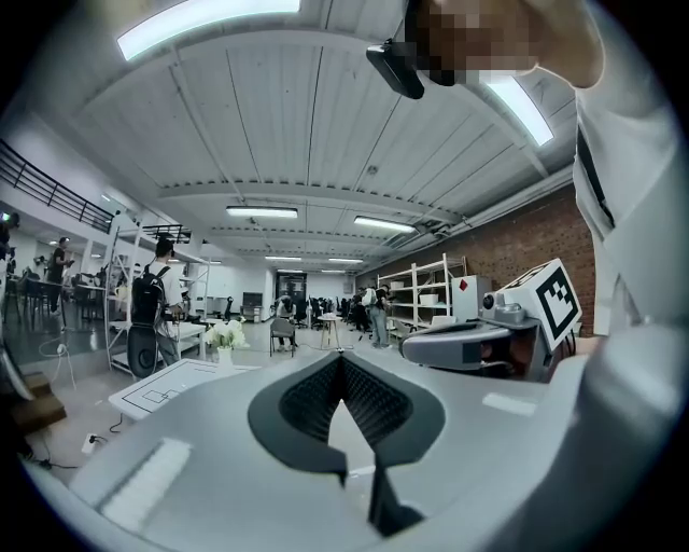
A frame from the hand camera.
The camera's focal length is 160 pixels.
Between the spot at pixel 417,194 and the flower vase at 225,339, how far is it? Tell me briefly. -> Straight line: 3.14 meters.
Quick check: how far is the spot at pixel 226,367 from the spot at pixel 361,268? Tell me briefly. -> roughly 5.39 meters
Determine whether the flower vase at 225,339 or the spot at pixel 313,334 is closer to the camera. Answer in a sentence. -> The flower vase at 225,339 sits closer.
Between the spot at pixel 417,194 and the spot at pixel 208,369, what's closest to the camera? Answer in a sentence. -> The spot at pixel 208,369 is in front.
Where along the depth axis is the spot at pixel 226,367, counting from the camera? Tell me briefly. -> Roughly 0.54 meters from the viewpoint.
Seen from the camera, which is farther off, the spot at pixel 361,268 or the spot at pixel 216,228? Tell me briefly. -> the spot at pixel 361,268
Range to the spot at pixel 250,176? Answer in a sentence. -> The spot at pixel 250,176 sits about 2.02 meters away.
